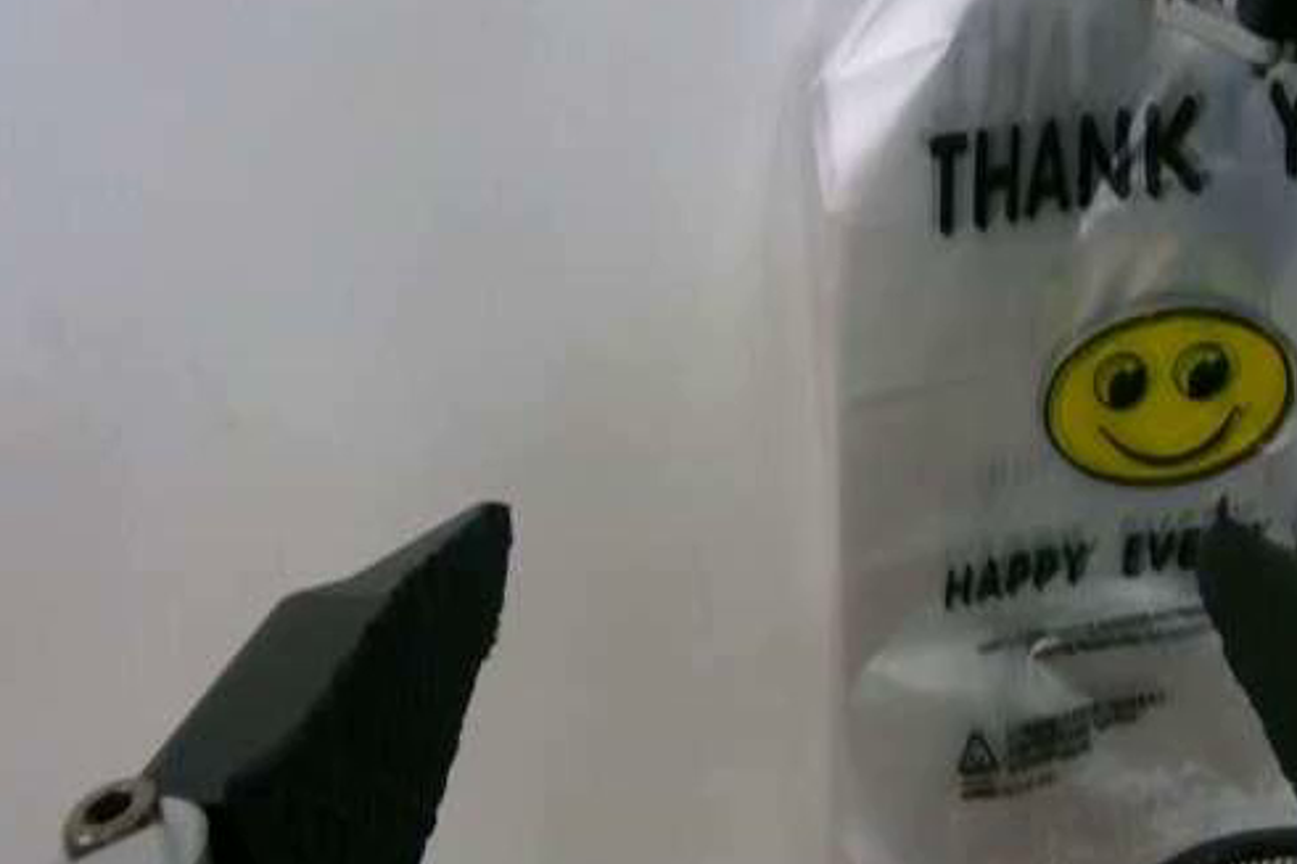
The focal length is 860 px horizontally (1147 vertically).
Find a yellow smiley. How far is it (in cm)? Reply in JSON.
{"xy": [1171, 395], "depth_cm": 38.5}
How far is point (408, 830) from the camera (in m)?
0.097
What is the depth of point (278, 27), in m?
0.321
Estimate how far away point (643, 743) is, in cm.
41.6
